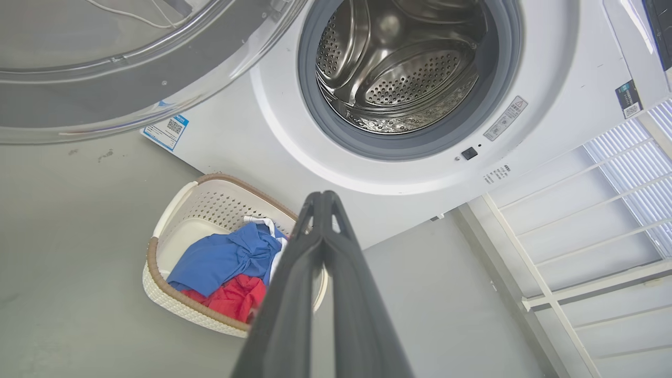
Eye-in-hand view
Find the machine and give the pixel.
column 551, row 105
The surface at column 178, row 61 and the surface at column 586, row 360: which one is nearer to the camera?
the surface at column 178, row 61
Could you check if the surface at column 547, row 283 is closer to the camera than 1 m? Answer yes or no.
no
